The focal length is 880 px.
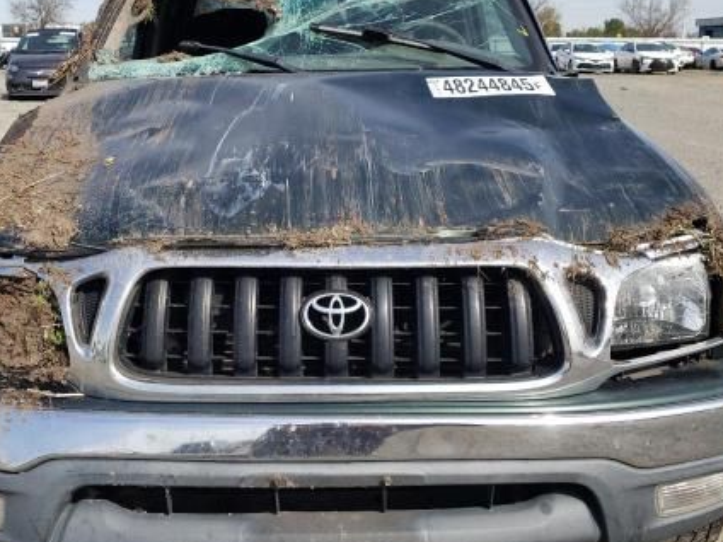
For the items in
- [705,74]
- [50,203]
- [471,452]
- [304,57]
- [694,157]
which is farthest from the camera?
[705,74]

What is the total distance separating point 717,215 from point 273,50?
1778 millimetres

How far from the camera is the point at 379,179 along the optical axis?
2.30 metres

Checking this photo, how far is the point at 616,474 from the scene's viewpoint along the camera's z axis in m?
2.01

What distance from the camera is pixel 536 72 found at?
3.30 metres

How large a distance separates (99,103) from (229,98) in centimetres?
49

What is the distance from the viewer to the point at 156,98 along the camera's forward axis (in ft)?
9.67

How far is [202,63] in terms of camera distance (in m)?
3.30

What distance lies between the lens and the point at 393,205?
2.20 meters

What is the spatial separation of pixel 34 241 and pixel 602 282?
1375mm

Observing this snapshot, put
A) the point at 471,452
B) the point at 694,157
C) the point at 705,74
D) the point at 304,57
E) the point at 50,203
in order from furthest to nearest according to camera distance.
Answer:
1. the point at 705,74
2. the point at 694,157
3. the point at 304,57
4. the point at 50,203
5. the point at 471,452

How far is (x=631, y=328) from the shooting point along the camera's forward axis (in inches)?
83.6

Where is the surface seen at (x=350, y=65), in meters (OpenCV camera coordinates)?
(-0.04, -0.77, 3.27)

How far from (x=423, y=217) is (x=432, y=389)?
0.44 metres

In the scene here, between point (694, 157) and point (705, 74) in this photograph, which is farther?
point (705, 74)

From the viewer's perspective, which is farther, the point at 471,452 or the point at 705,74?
the point at 705,74

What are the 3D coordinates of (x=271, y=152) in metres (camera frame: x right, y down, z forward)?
(-0.25, -0.33, 2.44)

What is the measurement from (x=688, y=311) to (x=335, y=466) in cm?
96

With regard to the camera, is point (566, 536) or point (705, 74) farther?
point (705, 74)

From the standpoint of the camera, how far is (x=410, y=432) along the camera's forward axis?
1.93 m

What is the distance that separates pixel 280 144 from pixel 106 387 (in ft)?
2.87

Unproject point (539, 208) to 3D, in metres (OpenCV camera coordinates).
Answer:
(0.45, -0.16, 2.22)

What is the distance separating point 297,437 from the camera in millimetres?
1918
